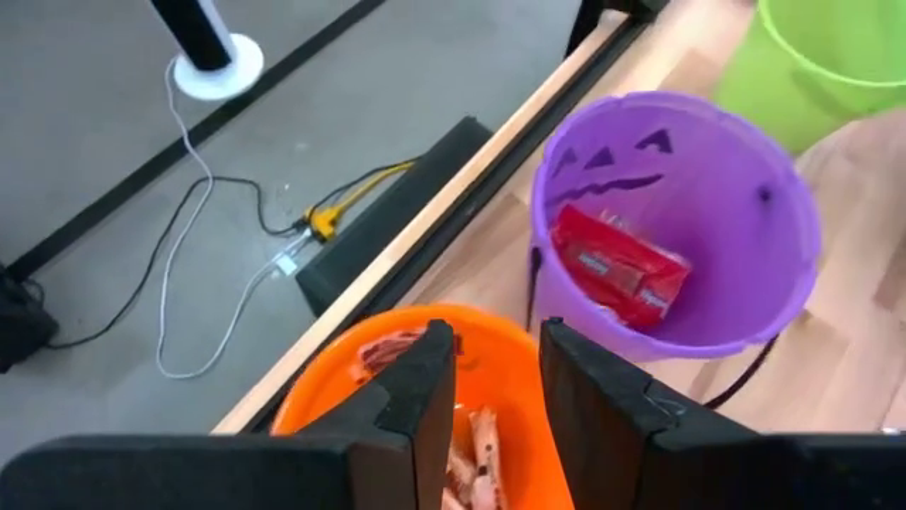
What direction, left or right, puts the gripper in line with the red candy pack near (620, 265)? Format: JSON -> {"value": "right"}
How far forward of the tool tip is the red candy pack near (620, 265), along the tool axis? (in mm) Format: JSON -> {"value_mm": 260}
